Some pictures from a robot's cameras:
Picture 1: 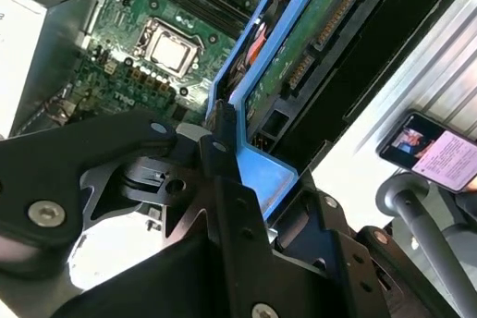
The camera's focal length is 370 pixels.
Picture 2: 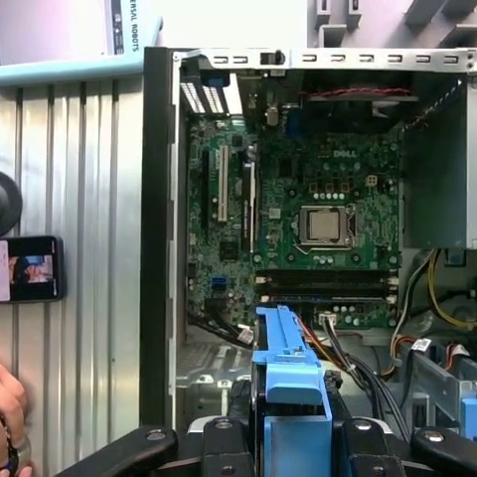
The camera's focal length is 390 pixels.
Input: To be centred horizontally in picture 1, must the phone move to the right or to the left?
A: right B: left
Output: B: left
